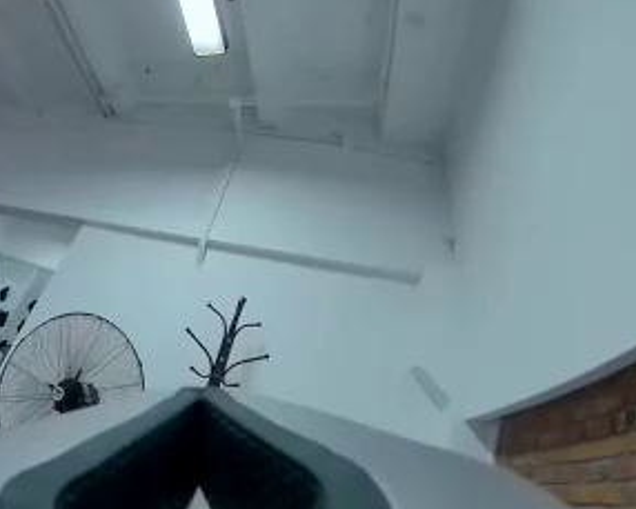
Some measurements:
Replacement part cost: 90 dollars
- Which lies at the greater depth: the point at pixel 70,374 or the point at 179,274?
= point at 179,274
- Need the closer of the point at 497,103 and the point at 279,38 to the camera.
= point at 497,103
- Tell me if the point at 172,143 is nearer to the camera than 3.8 ft.
= no
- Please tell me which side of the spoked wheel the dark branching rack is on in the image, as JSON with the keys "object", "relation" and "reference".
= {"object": "dark branching rack", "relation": "to the right of", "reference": "spoked wheel"}
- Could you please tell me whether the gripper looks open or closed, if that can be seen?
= I can't tell for certain, as only part of the dark gripper is visible at the bottom of the photo.
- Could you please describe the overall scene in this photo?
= The view looks up into a white-walled room with a high ceiling, pipes and a bright rectangular light. A spoked wheel and a dark rack with branching hooks stand out against the wall, and some brickwork shows at the lower right. Part of a dark gripper is visible at the bottom edge.
- please estimate depth for the point at 47,58
Give it in feet. Round it. Just the number.
= 7
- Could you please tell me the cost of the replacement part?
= The replacement part costs 90 dollars.
